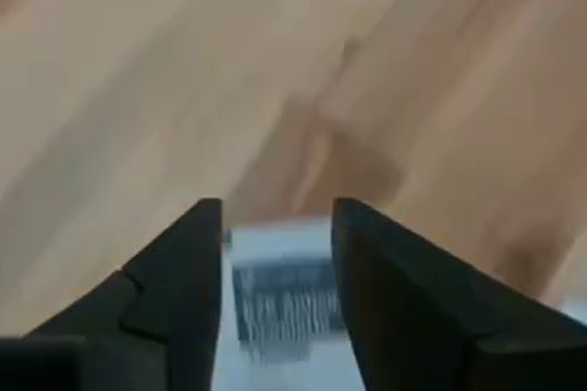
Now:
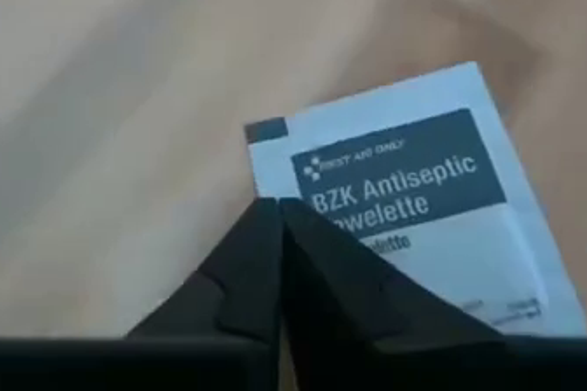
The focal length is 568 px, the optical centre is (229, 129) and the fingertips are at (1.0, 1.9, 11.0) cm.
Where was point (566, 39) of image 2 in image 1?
[423, 160]
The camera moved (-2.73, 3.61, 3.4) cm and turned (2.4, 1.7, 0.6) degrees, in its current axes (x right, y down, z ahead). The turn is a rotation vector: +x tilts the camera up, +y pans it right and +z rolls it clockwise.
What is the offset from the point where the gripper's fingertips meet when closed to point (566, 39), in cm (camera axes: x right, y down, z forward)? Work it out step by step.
In image 1: (423, 160)
Lens distortion: small
With the camera's turn undone = (423, 160) rotated by (-2.4, -1.7, -0.6) degrees = (405, 182)
Disparity in x = 405 - 566 = -161 px
Pixels from centre = 405 - 229 = 176 px
Depth = (focal length · move right - pixels from centre · move ahead) / disparity = (568 · (-2.73) - 176 · 3.4) / (-161) = (-1550.64 - 598.4) / (-161) = -2149.04 / (-161) = 13.3 cm
Right of the camera ≈ 8.0 cm
Down from the camera ≈ -2.1 cm
Offset = (right, down, depth) - fingertips = (8.0, -2.1, 13.3) - (1.0, 1.9, 11.0) = (7.0, -4.0, 2.3) cm
Between the fingers? no
